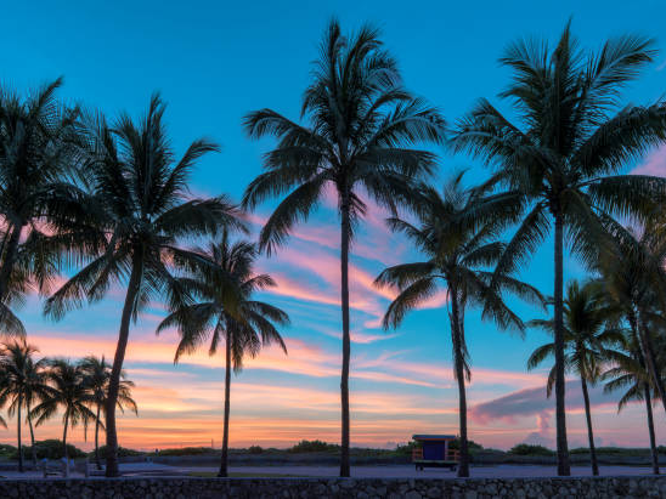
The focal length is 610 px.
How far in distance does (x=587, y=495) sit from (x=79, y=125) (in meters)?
16.1

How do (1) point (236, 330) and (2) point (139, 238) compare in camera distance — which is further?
(1) point (236, 330)

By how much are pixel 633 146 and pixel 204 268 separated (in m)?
12.2

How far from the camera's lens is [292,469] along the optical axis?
32.0m

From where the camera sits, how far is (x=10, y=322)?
854 inches

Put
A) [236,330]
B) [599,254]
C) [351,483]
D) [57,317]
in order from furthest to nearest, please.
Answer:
[236,330] → [57,317] → [599,254] → [351,483]

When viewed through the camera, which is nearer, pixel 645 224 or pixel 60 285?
pixel 645 224

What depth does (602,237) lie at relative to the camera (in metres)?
15.1

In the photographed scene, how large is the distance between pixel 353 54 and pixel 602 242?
8678 mm

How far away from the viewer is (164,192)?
18.3 m

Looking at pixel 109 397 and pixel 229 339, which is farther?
pixel 229 339

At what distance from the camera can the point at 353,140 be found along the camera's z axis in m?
18.1

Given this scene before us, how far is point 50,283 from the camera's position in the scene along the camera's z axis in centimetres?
1867

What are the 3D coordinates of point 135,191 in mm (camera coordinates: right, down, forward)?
(-5884, -1739, 18089)

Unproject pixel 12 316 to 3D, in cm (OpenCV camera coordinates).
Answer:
(-1155, 241, 2182)

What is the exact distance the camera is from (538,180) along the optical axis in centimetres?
1657

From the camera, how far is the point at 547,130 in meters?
16.4

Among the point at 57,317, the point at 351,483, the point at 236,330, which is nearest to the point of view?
the point at 351,483

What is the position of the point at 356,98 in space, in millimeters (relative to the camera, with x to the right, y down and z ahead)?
(692, -4417, 17923)

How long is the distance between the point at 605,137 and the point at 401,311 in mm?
10201

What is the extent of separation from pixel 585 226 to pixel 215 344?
1687 cm

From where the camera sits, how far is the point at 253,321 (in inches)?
1052

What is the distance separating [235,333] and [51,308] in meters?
9.51
